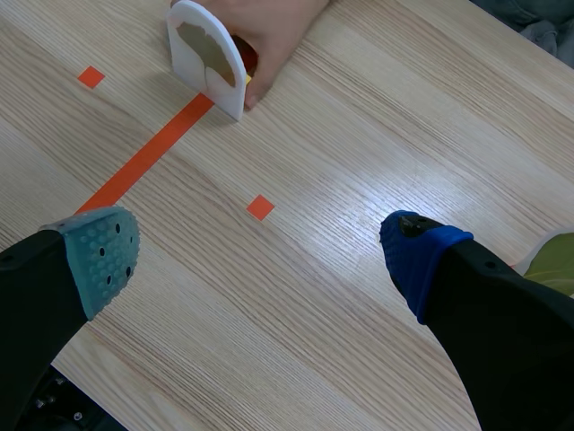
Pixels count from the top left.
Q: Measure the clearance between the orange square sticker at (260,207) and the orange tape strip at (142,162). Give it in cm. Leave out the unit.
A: 10
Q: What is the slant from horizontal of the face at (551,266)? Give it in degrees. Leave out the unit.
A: 89
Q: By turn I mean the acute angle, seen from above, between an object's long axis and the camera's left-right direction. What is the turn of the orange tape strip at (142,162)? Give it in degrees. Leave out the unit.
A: 53
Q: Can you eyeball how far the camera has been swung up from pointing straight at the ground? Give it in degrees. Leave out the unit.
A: 18
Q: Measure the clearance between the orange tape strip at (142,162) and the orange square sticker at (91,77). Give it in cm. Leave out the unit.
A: 8
